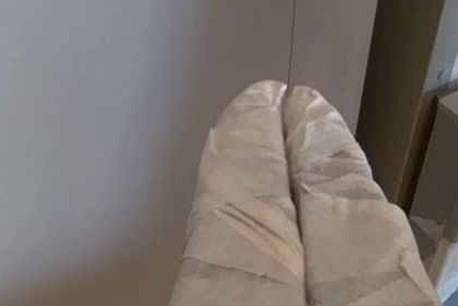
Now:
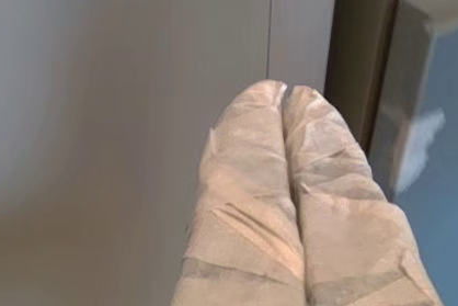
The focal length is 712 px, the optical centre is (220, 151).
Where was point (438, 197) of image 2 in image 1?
out of view
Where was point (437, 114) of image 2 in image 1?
out of view
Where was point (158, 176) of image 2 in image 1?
out of view
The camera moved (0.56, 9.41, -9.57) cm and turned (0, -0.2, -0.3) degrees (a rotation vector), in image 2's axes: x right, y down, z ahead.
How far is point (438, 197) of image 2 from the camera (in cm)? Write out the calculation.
In image 1: out of view, so can't triangulate
Estimated depth ≈ 73.9 cm
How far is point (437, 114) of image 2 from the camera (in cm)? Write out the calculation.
In image 1: out of view, so can't triangulate
Estimated depth ≈ 63.6 cm
